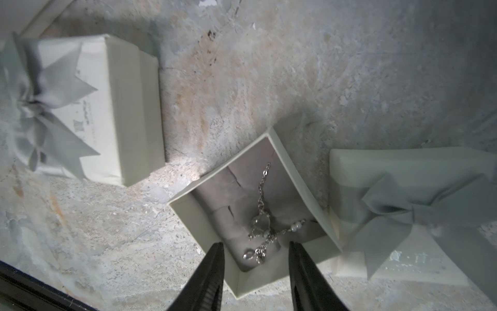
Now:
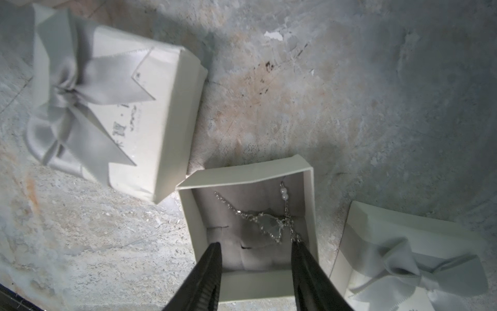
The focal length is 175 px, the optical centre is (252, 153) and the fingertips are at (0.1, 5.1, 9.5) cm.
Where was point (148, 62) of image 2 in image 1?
[83, 57]
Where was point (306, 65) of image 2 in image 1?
[246, 20]
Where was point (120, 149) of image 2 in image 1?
[84, 143]
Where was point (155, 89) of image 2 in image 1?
[95, 80]
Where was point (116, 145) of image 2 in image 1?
[80, 140]
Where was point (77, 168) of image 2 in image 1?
[59, 169]
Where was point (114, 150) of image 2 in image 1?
[80, 145]
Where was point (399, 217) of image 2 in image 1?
[382, 154]
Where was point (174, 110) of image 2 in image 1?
[120, 95]
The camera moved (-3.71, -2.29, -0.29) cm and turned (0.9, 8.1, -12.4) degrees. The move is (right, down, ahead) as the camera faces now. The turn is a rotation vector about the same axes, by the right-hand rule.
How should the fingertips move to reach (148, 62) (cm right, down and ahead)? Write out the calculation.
Same point in image 1: (83, 57)
Lens distortion: small
With the camera's turn undone = (83, 57) rotated by (-0.9, -8.1, 12.4) degrees = (60, 4)
Parallax in x = 60 - 148 = -88 px
Pixels from centre = 60 - 252 = -192 px
Depth = (focal length * move right - pixels from centre * move ahead) / parallax = (175 * (-3.71) - (-192) * (-0.29)) / (-88) = (-649.25 - 55.68) / (-88) = -704.93 / (-88) = 8.0 cm
Right of the camera ~ -4.8 cm
Down from the camera ~ -3.9 cm
From the fingertips = (right, down, depth) - fingertips = (-4.8, -3.9, 8.0) - (0.1, 5.1, 9.5) = (-4.9, -9.0, -1.5) cm
Would the fingertips close on that exact spot? no
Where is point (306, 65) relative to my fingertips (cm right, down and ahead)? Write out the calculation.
Same point in image 1: (246, 20)
Lens distortion: small
With the camera's turn undone = (246, 20) rotated by (-0.9, -8.1, 12.4) degrees = (250, 23)
Parallax in x = 250 - 306 = -56 px
Pixels from centre = 250 - 252 = -2 px
Depth = (focal length * move right - pixels from centre * move ahead) / parallax = (175 * (-3.71) - (-2) * (-0.29)) / (-56) = (-649.25 - 0.58) / (-56) = -649.83 / (-56) = 11.6 cm
Right of the camera ~ 3.6 cm
Down from the camera ~ -5.5 cm
From the fingertips = (right, down, depth) - fingertips = (3.6, -5.5, 11.6) - (0.1, 5.1, 9.5) = (3.5, -10.6, 2.1) cm
Would the fingertips close on that exact spot? no
